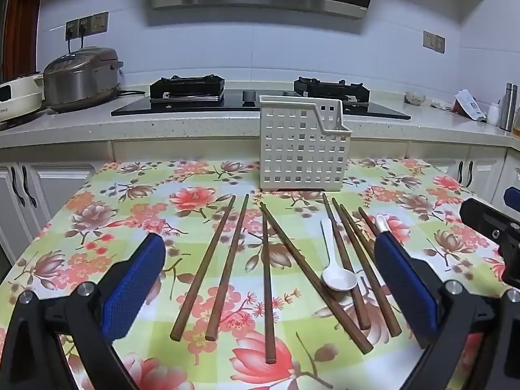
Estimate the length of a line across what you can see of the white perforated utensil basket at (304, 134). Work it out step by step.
Physical span ≈ 14.2 cm
Opposite edges: (260, 142), (349, 143)
Apparent span = √((349 − 260)² + (143 − 142)²) = 89 px
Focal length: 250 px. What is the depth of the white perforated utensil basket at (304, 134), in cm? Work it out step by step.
Depth = focal length × physical span / apparent span = 250 × 14.2 / 89 = 39.9 cm
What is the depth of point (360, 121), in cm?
53.4
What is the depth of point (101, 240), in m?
0.261
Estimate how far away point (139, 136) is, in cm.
47.7
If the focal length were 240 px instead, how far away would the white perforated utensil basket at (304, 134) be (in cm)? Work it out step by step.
Depth = focal length × physical span / apparent span = 240 × 14.2 / 89 = 38.3 cm
